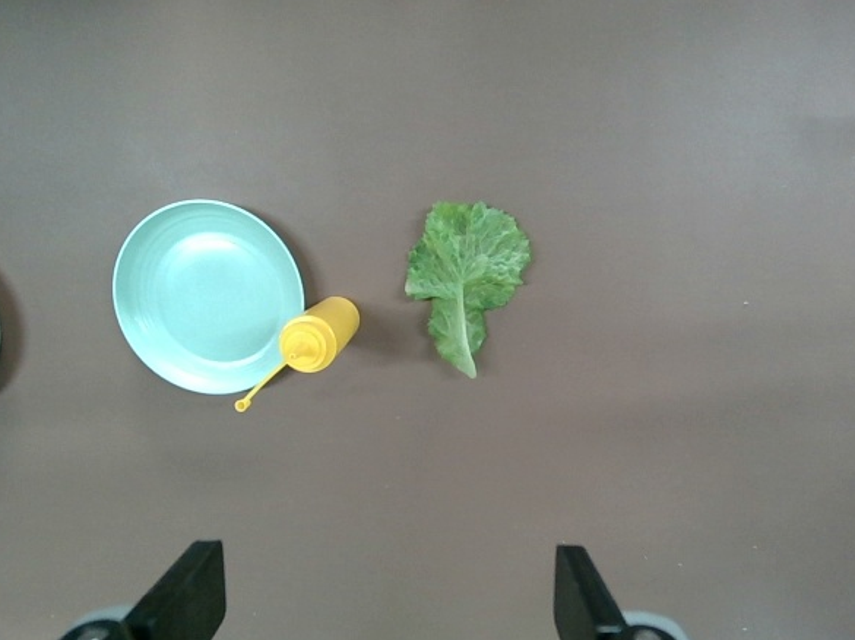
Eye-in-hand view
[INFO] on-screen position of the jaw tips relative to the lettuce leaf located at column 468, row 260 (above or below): below
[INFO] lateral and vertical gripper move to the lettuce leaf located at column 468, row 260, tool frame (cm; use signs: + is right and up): 5.1, 10.3
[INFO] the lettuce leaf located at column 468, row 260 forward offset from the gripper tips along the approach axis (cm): 41.3
